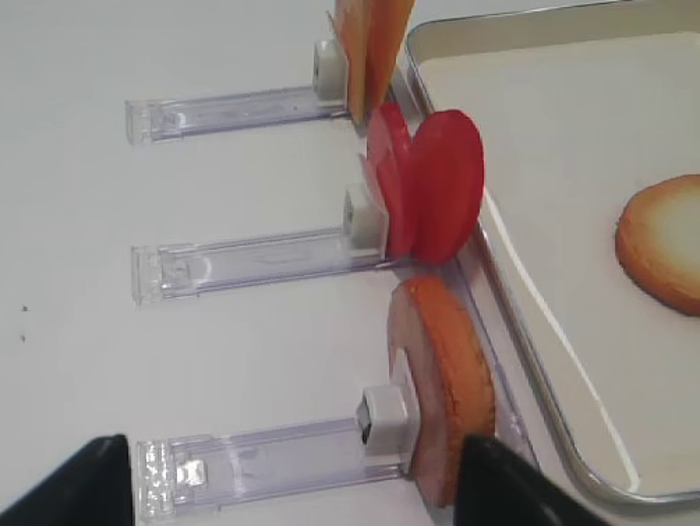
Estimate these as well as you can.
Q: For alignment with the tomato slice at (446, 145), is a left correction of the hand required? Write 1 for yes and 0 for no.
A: 0
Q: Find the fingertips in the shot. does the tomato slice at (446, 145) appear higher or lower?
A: The tomato slice at (446, 145) is higher in the shot.
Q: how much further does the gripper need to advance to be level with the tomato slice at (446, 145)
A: 26.2 centimeters or so.
